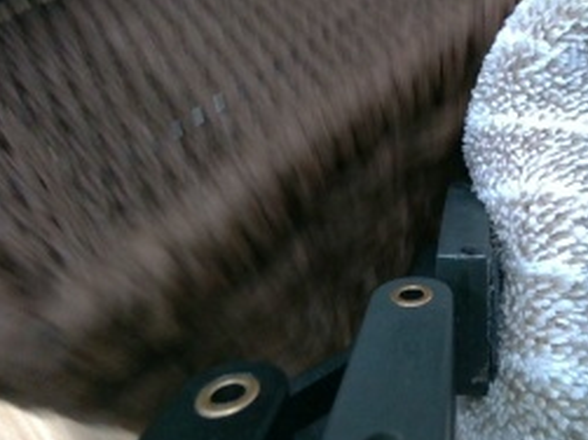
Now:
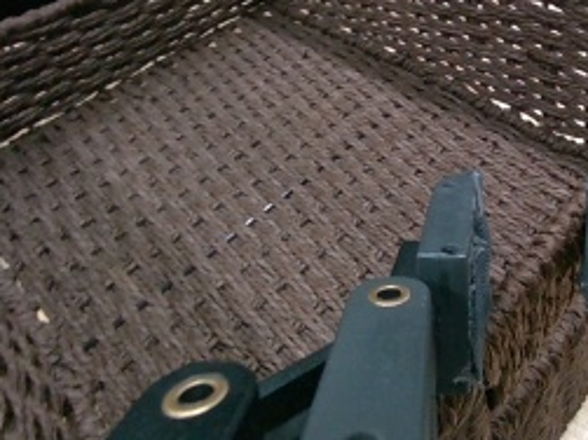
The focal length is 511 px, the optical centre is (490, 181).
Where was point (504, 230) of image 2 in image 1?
hidden
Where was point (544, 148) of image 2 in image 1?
hidden
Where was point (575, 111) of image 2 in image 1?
out of view
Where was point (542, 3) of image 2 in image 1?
out of view
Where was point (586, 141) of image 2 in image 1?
out of view
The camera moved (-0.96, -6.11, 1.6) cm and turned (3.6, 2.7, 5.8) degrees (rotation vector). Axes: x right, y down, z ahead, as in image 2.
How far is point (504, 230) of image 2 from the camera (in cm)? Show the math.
Match in image 1: hidden, so can't triangulate
Depth ≈ 24.1 cm
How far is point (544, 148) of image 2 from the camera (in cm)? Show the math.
Match in image 1: hidden, so can't triangulate
Depth ≈ 27.5 cm
